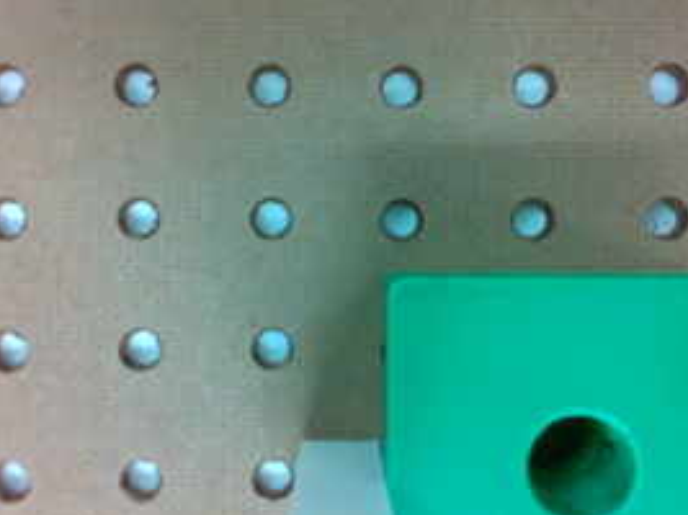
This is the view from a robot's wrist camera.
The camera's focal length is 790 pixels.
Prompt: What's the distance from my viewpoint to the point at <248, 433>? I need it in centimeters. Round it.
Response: 15 cm.

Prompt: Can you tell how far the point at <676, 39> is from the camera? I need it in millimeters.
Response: Maybe 149 mm.

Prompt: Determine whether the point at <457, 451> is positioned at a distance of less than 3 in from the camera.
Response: nope

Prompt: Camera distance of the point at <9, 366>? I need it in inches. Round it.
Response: About 6 in.

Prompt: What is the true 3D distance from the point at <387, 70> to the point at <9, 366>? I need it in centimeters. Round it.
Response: It comes to 9 cm.

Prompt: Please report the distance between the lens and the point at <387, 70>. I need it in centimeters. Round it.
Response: 15 cm.

